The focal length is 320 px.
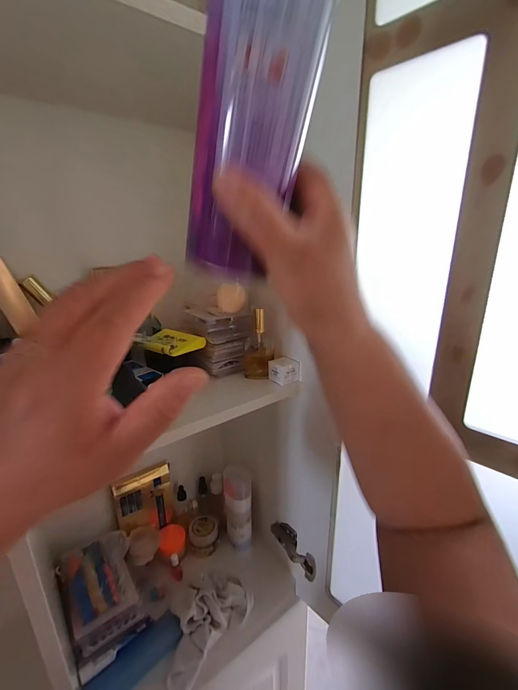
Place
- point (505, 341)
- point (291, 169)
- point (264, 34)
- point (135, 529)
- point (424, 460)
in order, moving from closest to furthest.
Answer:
point (264, 34) → point (291, 169) → point (424, 460) → point (505, 341) → point (135, 529)

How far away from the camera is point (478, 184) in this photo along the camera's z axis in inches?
11.64

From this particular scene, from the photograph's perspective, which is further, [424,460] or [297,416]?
[297,416]

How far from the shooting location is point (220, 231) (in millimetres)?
210

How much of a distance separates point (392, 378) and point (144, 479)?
608 mm

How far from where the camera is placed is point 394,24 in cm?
31.5

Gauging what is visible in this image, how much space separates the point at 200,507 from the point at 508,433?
0.655 meters

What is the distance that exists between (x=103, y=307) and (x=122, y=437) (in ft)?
0.222

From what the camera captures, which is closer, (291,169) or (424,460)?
(291,169)

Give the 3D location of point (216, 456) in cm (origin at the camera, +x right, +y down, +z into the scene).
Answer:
(-10.5, 27.4, 79.7)

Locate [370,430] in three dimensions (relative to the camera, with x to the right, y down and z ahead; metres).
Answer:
(0.088, 0.068, 0.255)

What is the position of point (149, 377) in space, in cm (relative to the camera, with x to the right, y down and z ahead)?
(-16.9, 4.9, 50.0)

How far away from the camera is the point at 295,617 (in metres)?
0.635

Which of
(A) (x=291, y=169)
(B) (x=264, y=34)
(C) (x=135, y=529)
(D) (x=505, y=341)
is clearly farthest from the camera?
(C) (x=135, y=529)

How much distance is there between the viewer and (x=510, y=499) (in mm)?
343

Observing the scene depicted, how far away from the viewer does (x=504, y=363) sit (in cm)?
38.9

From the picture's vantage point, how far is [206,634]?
547 mm

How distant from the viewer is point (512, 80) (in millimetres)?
264

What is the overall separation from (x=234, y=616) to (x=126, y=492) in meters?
0.303

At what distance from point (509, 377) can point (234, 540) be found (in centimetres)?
61.0

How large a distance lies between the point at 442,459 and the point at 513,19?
1.162ft

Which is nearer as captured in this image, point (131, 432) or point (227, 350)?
point (131, 432)

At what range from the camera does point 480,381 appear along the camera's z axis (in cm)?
41.9
